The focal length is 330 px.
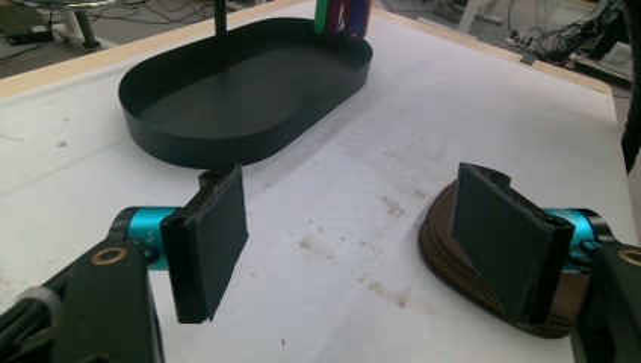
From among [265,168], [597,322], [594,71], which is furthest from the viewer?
[594,71]

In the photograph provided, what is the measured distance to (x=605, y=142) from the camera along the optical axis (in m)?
0.365

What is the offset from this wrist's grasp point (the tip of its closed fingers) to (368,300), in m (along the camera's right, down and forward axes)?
(0.018, 0.063, 0.080)

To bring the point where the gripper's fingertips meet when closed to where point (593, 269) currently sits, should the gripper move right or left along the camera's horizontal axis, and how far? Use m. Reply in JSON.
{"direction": "right", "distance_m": 0.046}

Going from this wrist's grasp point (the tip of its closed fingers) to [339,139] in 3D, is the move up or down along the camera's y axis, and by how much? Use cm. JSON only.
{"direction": "up", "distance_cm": 4.6}

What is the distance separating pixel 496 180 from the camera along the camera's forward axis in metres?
0.090

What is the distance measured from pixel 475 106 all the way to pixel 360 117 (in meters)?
0.152

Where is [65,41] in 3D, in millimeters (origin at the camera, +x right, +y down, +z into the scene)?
(-1300, -714, 1659)

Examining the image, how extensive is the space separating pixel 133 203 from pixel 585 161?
1.362 ft

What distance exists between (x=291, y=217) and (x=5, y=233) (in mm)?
171

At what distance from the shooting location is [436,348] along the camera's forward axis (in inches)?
7.01

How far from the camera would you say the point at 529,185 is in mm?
293

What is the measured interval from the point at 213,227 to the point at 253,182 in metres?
0.170

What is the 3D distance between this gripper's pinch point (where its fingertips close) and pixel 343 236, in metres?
0.115

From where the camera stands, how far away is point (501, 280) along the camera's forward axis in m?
0.082

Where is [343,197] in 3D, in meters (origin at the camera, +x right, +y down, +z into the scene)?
(0.018, 0.012, 0.251)

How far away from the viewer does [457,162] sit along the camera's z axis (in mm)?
302

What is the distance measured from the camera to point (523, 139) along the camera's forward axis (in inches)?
13.64

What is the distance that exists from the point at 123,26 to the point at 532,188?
221.5cm

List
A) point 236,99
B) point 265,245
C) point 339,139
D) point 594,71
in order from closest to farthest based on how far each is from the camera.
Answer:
point 265,245 → point 339,139 → point 236,99 → point 594,71

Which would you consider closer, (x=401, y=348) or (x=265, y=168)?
(x=401, y=348)

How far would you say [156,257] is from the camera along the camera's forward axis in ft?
0.251

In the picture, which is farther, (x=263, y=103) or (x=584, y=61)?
(x=584, y=61)

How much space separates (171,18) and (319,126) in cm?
214.5

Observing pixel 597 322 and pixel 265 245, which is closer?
pixel 597 322

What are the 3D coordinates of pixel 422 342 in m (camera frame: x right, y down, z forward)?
(0.056, 0.089, 0.180)

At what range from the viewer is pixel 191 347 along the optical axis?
163mm
